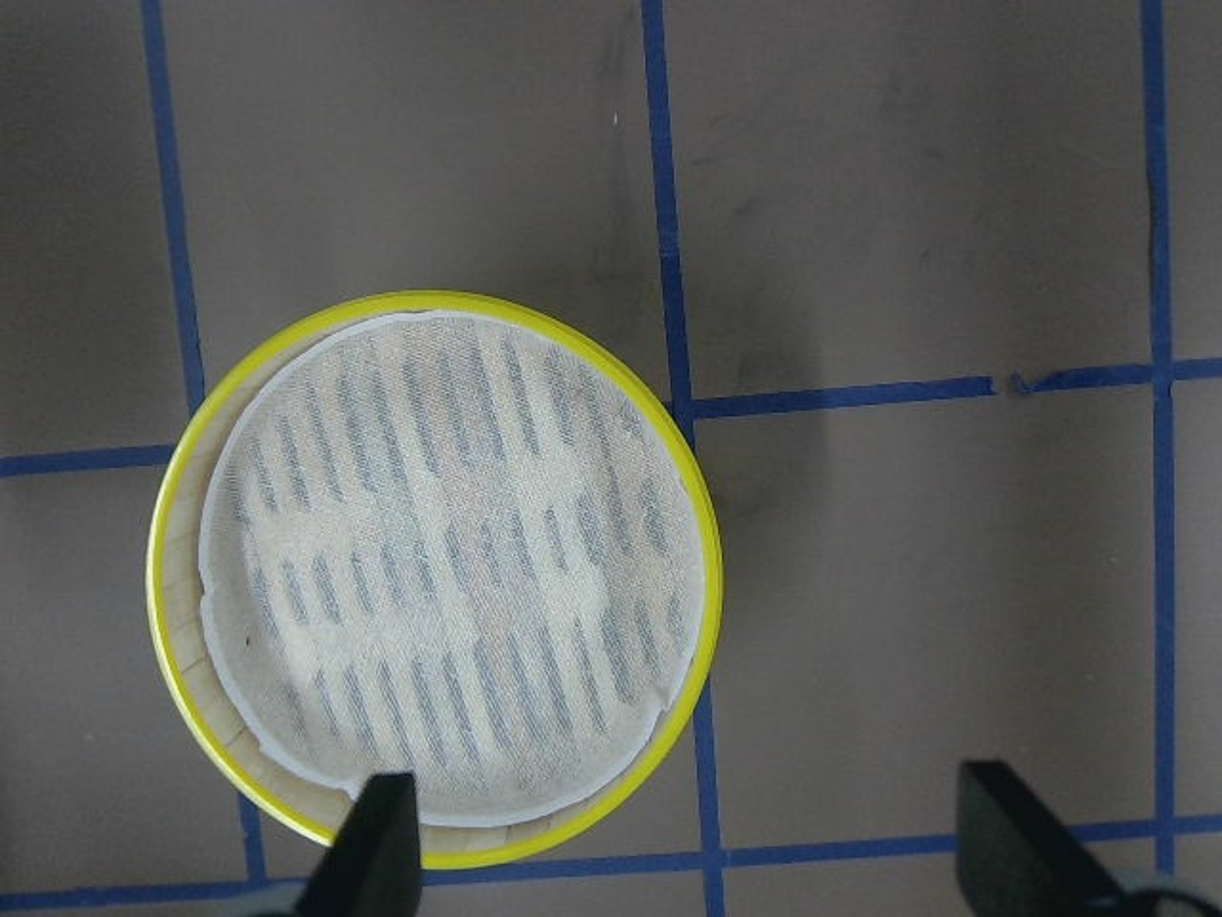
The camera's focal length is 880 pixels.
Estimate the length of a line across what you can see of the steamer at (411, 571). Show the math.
Actual size ~ 22.1 cm
Opposite edges: (156, 511), (715, 643)
Apparent size = sqrt((715 - 156)**2 + (643 - 511)**2) = 574 px
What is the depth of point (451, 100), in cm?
43.1
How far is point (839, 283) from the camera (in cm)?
43.7
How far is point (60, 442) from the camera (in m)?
0.453
